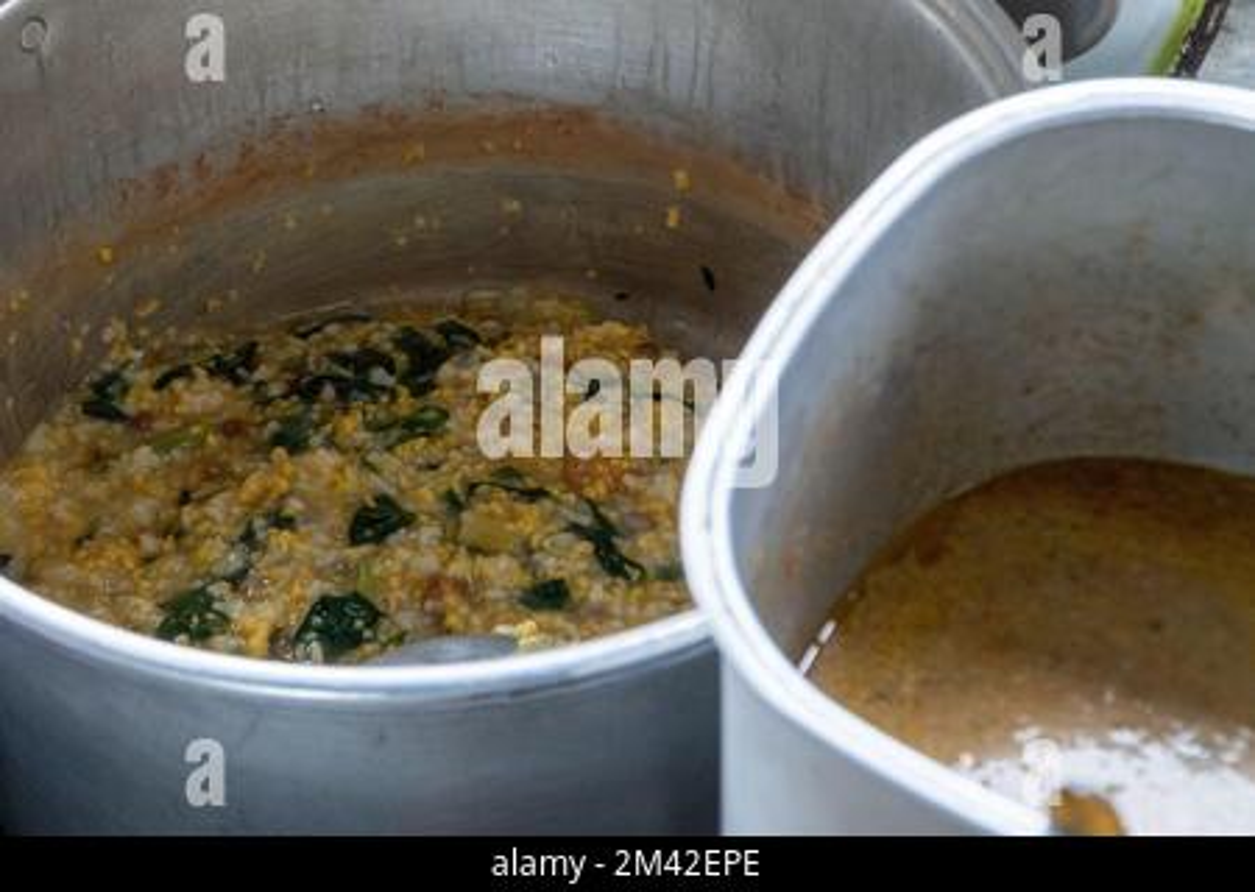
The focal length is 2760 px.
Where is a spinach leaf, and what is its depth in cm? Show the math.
Pixel: (338, 625)
Endpoints: (294, 639), (380, 611)
Size in pixels = √((380 - 294)² + (639 - 611)²) = 90 px
Actual size ≈ 3.5 cm
Depth = focal length × actual size / size in pixels = 2760 × 3.5 / 90 = 107.3 cm
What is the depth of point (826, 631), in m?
0.831
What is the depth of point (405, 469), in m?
1.133
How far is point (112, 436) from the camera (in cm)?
116.2
